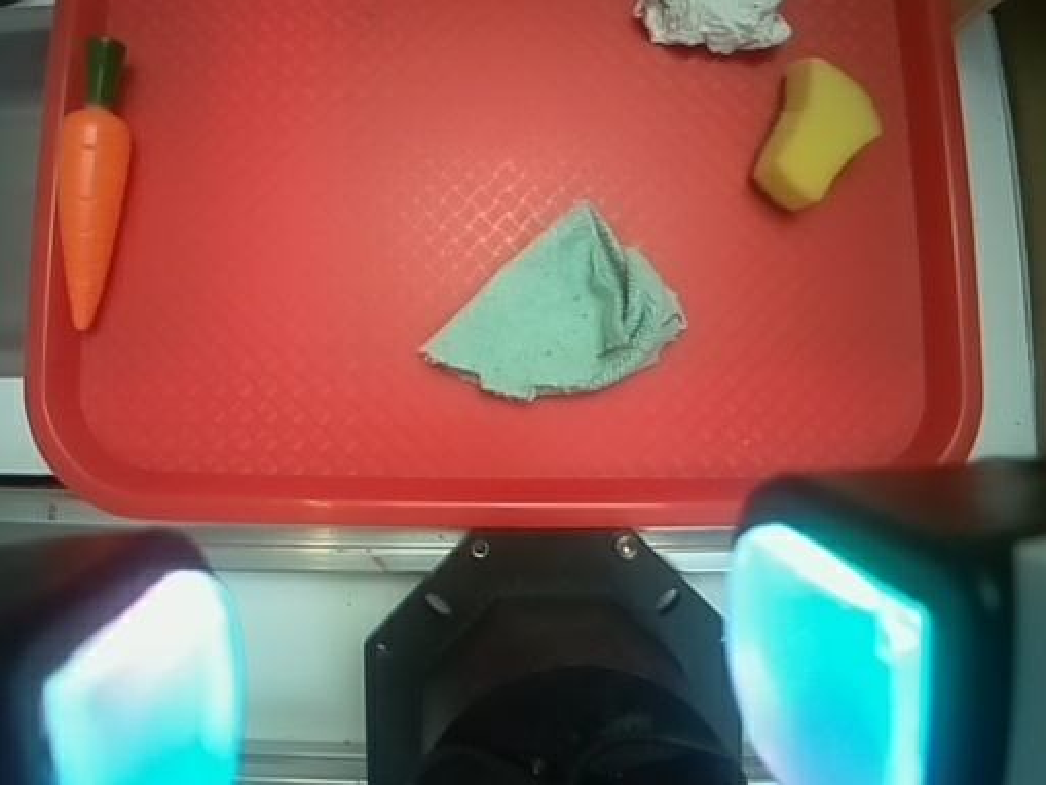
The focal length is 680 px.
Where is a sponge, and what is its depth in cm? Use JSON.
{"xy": [814, 134], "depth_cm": 27.9}
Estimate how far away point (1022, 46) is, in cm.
30.6
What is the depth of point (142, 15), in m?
0.310
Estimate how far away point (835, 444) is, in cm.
29.6
